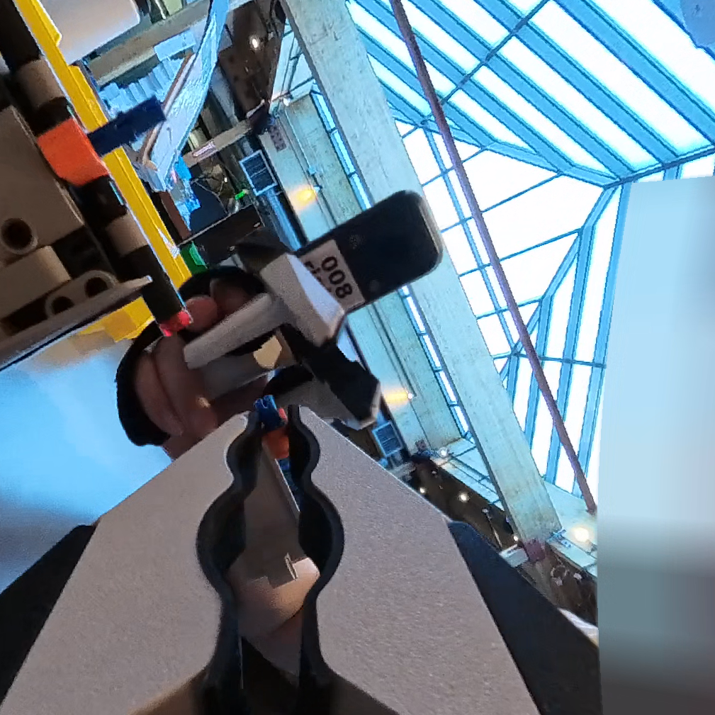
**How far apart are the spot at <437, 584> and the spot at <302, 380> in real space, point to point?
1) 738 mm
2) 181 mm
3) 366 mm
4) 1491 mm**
2)

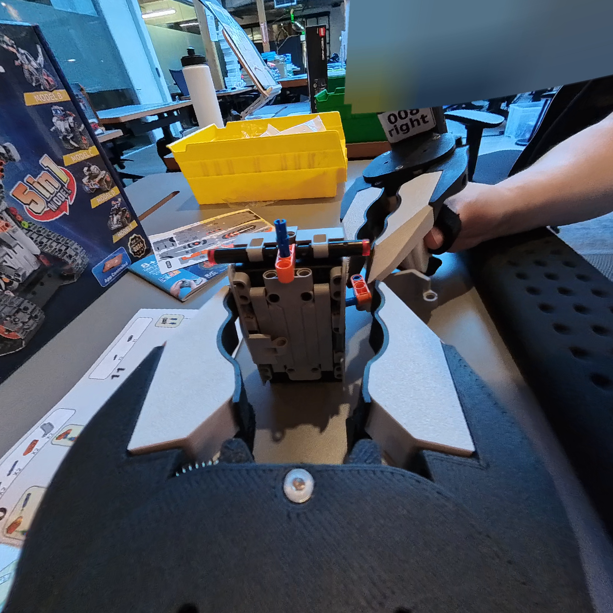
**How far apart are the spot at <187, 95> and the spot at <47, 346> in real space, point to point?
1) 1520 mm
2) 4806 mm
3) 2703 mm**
2)

